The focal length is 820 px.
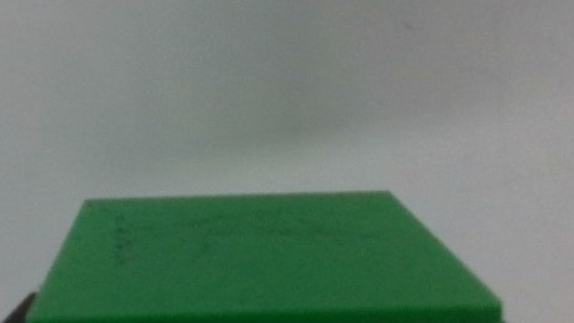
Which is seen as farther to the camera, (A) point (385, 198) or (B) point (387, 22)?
(B) point (387, 22)

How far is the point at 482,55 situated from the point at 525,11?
0.045 feet

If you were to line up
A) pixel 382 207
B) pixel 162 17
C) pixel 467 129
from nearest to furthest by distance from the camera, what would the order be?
pixel 382 207 → pixel 162 17 → pixel 467 129

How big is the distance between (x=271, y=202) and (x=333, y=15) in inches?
1.95

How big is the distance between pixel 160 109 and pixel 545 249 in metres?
0.100

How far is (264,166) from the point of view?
0.187m

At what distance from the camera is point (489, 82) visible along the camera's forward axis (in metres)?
0.195

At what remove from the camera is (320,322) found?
0.326 ft

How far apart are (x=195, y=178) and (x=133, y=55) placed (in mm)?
31

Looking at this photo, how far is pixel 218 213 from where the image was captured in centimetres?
14.7

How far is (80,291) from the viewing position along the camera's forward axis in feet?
0.347

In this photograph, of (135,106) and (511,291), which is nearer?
(135,106)

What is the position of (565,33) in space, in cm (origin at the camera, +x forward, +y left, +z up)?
(19.6, -6.3, 2.9)

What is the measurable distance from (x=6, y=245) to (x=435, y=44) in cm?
10.6

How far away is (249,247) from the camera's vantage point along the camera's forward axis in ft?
0.420

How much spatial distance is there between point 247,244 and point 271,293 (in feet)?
0.079

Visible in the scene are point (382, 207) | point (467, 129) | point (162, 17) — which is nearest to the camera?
point (382, 207)

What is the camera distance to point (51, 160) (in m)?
0.176

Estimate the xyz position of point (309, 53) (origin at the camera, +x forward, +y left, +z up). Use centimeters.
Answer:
(18.4, -0.5, 2.4)

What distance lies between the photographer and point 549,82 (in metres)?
0.198

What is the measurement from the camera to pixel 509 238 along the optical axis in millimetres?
205

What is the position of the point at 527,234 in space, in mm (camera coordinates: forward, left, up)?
(206, -58, -18)
